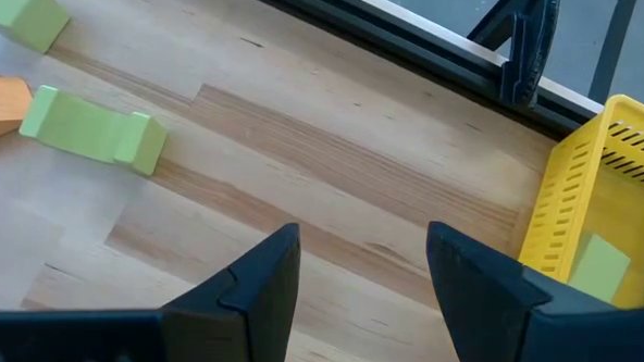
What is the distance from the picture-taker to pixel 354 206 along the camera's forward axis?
0.230 meters

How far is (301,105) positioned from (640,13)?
6.003 feet

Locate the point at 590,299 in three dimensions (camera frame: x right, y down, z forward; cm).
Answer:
(4.7, 2.1, 5.9)

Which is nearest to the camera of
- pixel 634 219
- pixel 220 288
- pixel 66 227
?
pixel 220 288

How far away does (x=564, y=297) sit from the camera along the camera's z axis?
0.060m

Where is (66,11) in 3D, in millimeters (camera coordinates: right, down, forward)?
(-166, -110, 230)

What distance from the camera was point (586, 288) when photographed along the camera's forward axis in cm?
21.2

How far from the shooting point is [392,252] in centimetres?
22.6

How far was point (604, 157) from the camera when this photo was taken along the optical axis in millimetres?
233

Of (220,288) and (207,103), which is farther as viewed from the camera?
(207,103)

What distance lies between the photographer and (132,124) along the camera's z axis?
0.192 metres

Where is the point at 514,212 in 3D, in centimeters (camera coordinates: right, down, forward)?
(13.2, 2.2, 23.5)

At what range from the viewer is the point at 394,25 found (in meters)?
0.228

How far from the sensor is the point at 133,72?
0.752 feet

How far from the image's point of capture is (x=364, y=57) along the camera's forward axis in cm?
24.5

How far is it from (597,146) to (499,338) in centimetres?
17.4

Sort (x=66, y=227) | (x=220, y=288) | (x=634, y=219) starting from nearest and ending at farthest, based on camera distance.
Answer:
(x=220, y=288), (x=66, y=227), (x=634, y=219)

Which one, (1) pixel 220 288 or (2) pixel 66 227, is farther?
(2) pixel 66 227

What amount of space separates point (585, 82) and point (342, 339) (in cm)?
151.5

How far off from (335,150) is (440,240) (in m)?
0.149

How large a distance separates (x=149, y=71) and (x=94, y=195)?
0.085 meters

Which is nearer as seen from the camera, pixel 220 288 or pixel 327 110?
pixel 220 288

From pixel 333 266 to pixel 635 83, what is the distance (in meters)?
1.668
